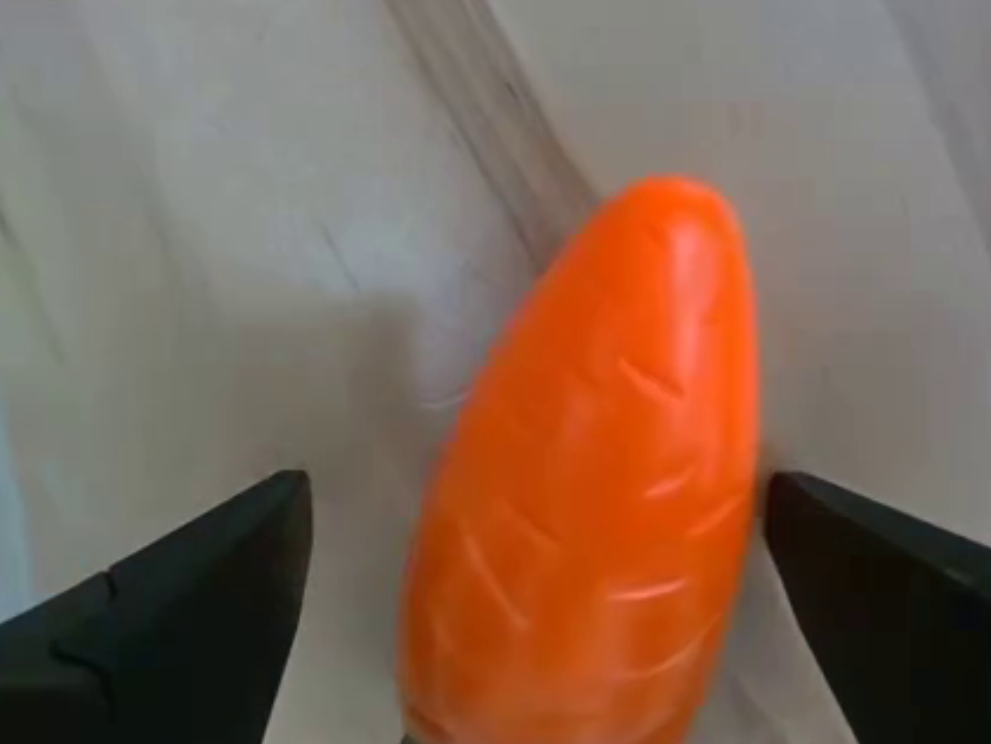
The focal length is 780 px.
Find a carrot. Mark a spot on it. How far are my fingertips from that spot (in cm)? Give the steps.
Where the fingertips would meet: pixel (568, 504), depth ≈ 10.9 cm
Carrot: pixel (586, 506), depth ≈ 8.8 cm
Forward = object depth - fingertip depth = 8.8 - 10.9 = -2.1 cm
Right of the fingertips ≈ 0.0 cm
Down from the fingertips ≈ -0.3 cm
Distance = √(forward² + right² + down²) = √((-2.1)² + 0.0² + (-0.3)²) = 2.1 cm
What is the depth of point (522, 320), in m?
0.094
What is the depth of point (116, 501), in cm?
11.9
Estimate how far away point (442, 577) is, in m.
0.095
